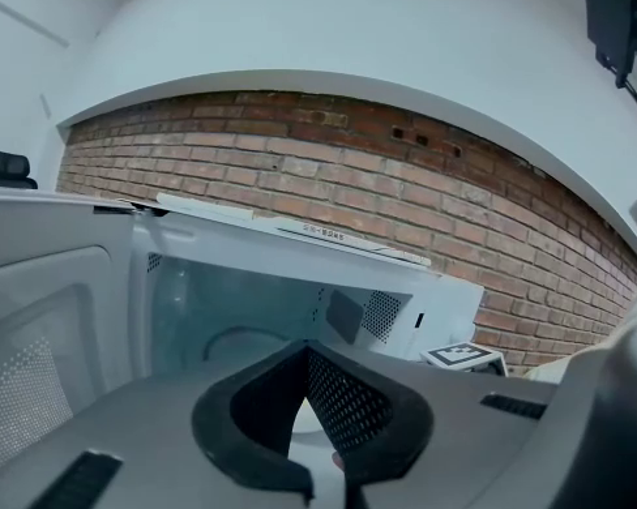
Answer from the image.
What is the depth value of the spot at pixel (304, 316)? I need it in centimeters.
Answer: Approx. 45.5 centimeters
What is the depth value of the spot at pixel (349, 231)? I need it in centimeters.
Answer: Approx. 54.6 centimeters
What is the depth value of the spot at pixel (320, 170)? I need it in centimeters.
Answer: Approx. 54.2 centimeters
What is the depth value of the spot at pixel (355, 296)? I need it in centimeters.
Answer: Approx. 33.5 centimeters
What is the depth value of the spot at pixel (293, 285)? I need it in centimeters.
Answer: Approx. 44.0 centimeters
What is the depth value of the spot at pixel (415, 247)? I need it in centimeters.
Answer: Approx. 53.0 centimeters
